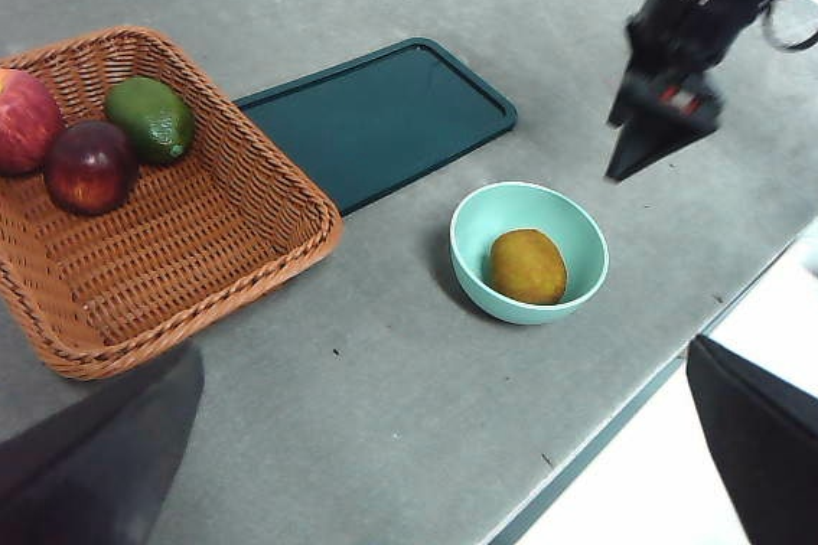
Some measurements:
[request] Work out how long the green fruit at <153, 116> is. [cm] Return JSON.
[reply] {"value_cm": 7.4}
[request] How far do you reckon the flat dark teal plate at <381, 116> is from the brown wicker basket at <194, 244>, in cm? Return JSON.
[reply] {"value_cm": 22.1}
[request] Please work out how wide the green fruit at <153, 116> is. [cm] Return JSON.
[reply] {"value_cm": 4.7}
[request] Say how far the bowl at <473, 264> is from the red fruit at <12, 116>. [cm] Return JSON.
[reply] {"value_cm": 34.4}
